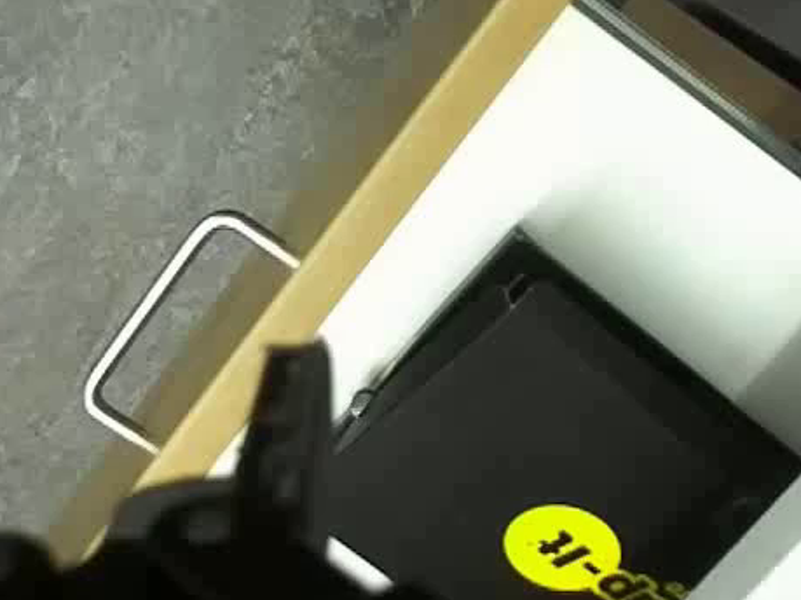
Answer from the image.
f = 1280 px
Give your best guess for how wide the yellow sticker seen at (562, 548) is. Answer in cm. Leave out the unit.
5
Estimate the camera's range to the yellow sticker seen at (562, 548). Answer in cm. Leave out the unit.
54
